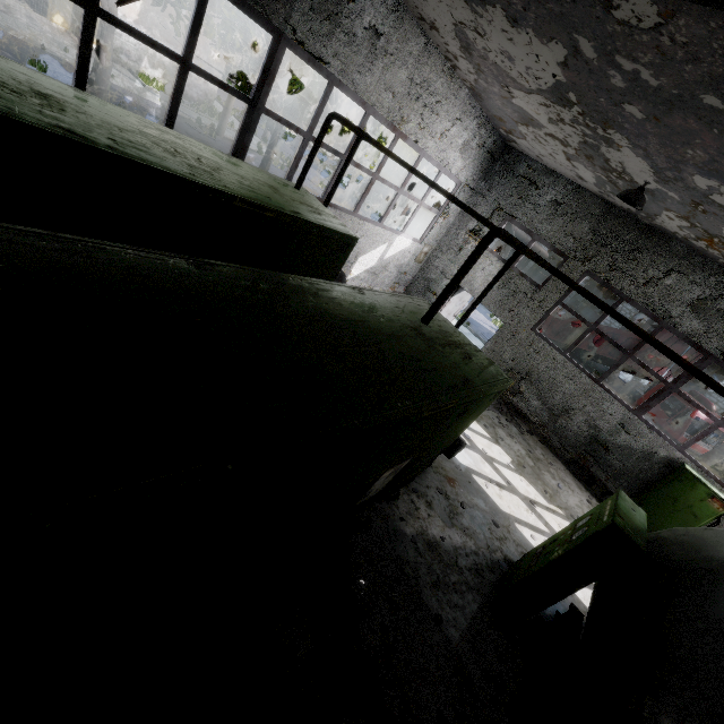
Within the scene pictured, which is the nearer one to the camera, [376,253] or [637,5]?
[637,5]

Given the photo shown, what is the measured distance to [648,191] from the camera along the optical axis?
8.17m

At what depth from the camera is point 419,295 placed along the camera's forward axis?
600 inches

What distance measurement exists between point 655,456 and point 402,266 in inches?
405

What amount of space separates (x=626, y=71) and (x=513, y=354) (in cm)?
918

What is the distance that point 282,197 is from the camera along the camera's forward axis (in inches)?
247

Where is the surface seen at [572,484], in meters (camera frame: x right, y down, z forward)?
(6.55, 3.81, 11.24)

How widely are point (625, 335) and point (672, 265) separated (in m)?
8.13

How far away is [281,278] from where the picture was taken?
3.72 m

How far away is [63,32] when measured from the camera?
1945 centimetres

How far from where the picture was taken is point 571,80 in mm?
5914

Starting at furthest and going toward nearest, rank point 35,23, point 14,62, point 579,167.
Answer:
point 35,23
point 579,167
point 14,62

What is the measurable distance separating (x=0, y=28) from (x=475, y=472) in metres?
25.1

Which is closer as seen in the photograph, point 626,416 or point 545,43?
point 545,43

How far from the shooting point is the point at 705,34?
3480 mm

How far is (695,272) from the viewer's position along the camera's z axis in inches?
391

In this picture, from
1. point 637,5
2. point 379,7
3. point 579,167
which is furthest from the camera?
point 579,167

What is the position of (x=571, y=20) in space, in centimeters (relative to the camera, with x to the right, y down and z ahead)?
(264, -430, 456)

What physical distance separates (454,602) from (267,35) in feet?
43.4

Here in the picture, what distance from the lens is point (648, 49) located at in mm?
4141

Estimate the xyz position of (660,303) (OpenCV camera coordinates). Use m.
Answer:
(8.59, -1.68, 10.43)

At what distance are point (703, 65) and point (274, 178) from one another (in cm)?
625

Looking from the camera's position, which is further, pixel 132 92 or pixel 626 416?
pixel 132 92
